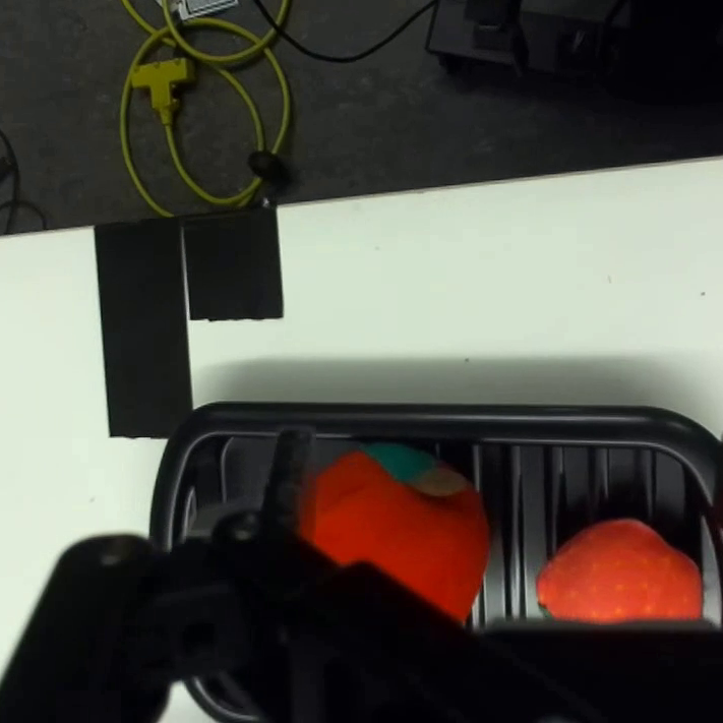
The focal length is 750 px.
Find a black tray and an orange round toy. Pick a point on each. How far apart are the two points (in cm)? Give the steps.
Black tray: at (570, 467), depth ≈ 29.3 cm
Orange round toy: at (615, 577), depth ≈ 26.5 cm
Difference in the image plane ≈ 3.6 cm
Depth difference = 29.3 - 26.5 = 2.8 cm
Total distance = √(difference in the image plane² + depth difference²) = √(3.6² + 2.8²) = 4.6 cm
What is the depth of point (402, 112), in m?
1.15
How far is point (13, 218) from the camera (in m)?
1.45
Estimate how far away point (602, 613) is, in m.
0.26
